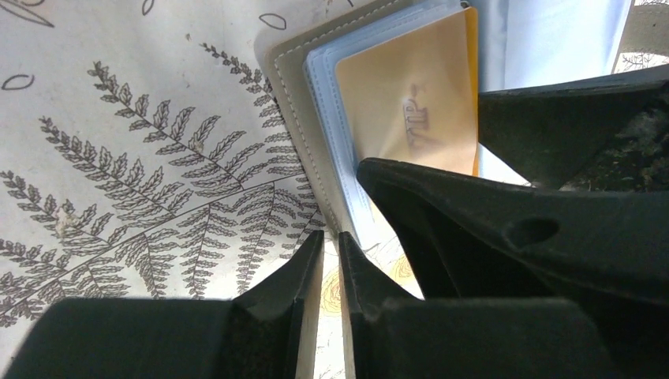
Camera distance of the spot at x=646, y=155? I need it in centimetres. 10.0
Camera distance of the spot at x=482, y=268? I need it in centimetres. 8.7
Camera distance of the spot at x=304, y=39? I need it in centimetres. 11.0
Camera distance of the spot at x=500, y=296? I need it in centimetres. 8.7
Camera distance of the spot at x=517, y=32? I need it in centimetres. 13.0
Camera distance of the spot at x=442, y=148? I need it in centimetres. 13.9
